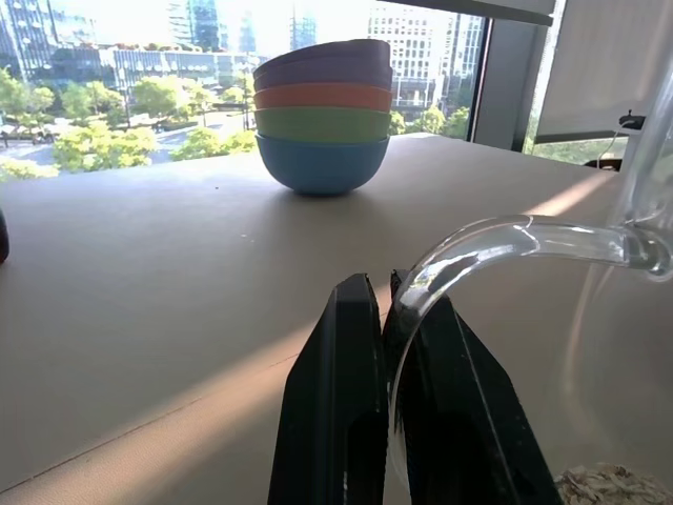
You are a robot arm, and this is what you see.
### Looking at this photo, what's the depth of the spot at pixel (286, 161), in centimeters?
It's about 33.9 cm away.

### Looking at this photo, what's the depth of the spot at pixel (45, 479), in centimeters?
The camera is 11.8 cm from the spot at pixel (45, 479).

### Report the depth value at the spot at pixel (95, 446). In centimeters, please.
Roughly 12.8 cm from the viewpoint.

### What's the camera's distance to the spot at pixel (577, 200), in centimeters?
About 40.2 cm.

### how about the spot at pixel (117, 208), is it farther than 60 cm from the camera
Answer yes or no.
no

### Along the viewing direction, how far away is the spot at pixel (412, 346), in centimeters?
It's roughly 7.0 cm from the lens.

### Compute the depth of the spot at pixel (476, 258) in camera coordinates. In centimeters, please.
Its depth is about 7.5 cm.

